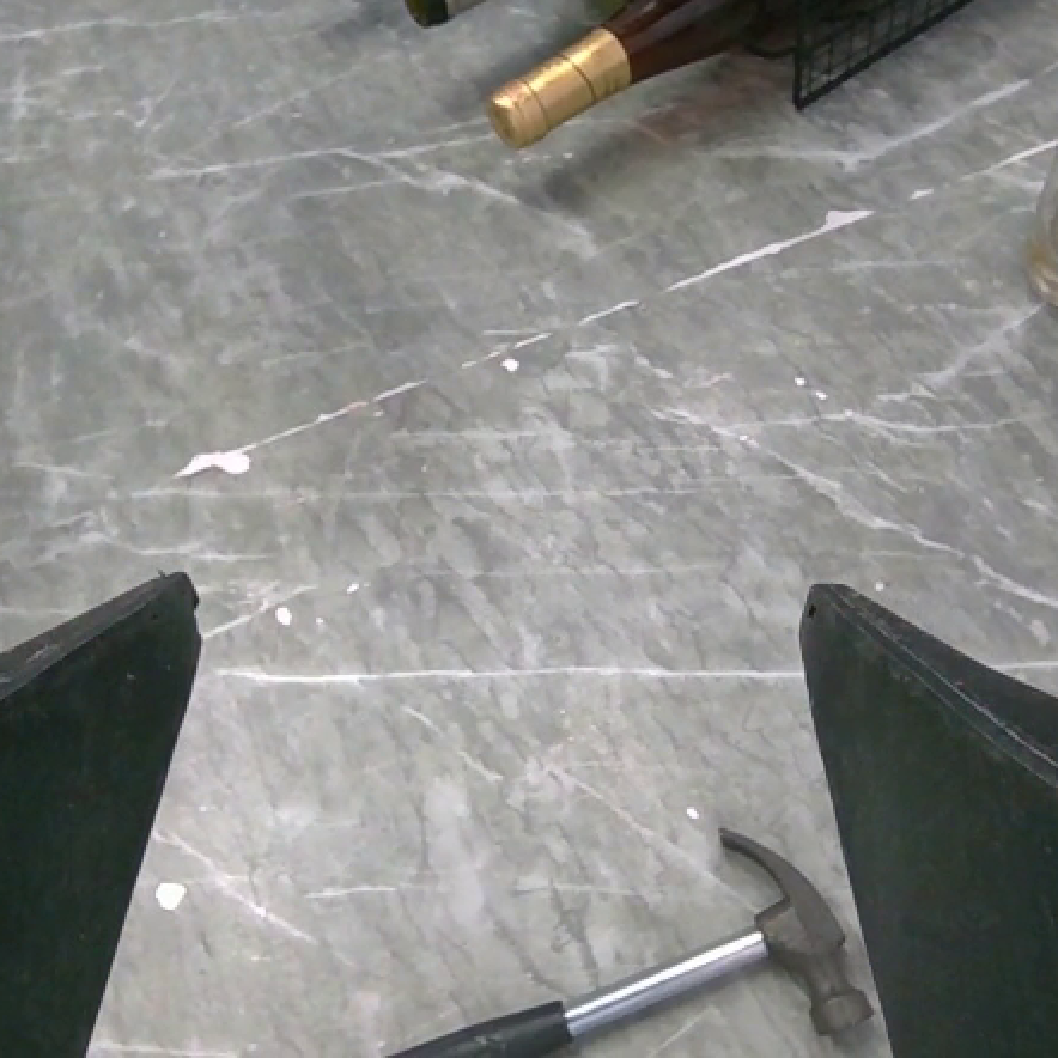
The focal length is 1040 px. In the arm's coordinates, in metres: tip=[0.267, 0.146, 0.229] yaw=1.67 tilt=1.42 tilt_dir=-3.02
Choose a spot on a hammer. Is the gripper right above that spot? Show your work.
Hammer: at (800, 939)
Going straight down, the gripper lands at: (616, 888)
Offset right in the image ≈ 0.055 m
Offset up in the image ≈ -0.019 m
Image right, in the arm's axes = (cos(yaw), sin(yaw)) = (cos(1.67), sin(1.67)) = (-0.099, 0.995)
Image up, in the arm's axes = (-sin(yaw), cos(yaw)) = (-0.995, -0.099)
Move = offset right · image right + offset up · image up = 0.055 · (-0.099, 0.995) + (-0.019) · (-0.995, -0.099) = (0.013, 0.057) m
Goal = tip + move = (0.267, 0.146) + (0.013, 0.057) = (0.280, 0.203) m
Length of the move = √(0.013² + 0.057²) = 0.058 m
Lined up (within 0.02 m)? 0.058 ≥ 0.02, so no
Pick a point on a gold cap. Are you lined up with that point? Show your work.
Gold cap: at (580, 75)
Going straight down, the gripper lands at: (616, 888)
Offset right in the image ≈ 0.001 m
Offset up in the image ≈ 0.335 m
Image right, in the arm's axes = (cos(yaw), sin(yaw)) = (cos(1.67), sin(1.67)) = (-0.099, 0.995)
Image up, in the arm's axes = (-sin(yaw), cos(yaw)) = (-0.995, -0.099)
Move = offset right · image right + offset up · image up = 0.001 · (-0.099, 0.995) + 0.335 · (-0.995, -0.099) = (-0.333, -0.032) m
Goal = tip + move = (0.267, 0.146) + (-0.333, -0.032) = (-0.066, 0.114) m
Length of the move = √((-0.333)² + (-0.032)²) = 0.335 m
Lined up (within 0.02 m)? 0.335 ≥ 0.02, so no
